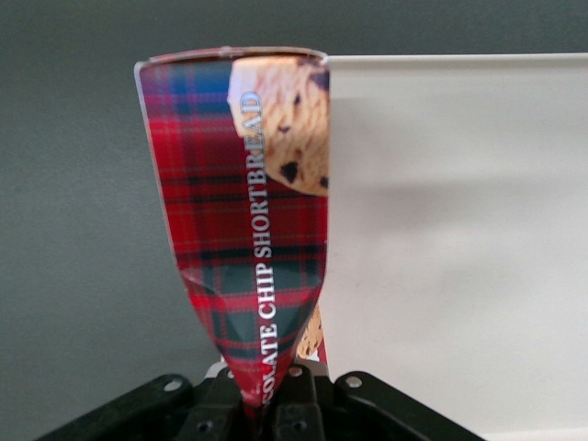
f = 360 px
From the lens, point (x=563, y=322) is about 26.6 centimetres away.
In this photo, of point (x=241, y=380) and point (x=496, y=219), the more distant one is point (x=496, y=219).
Looking through the camera, point (x=295, y=22) is about 22.7 centimetres away.
Measured from the camera, point (x=477, y=275) is 25.7 centimetres away.
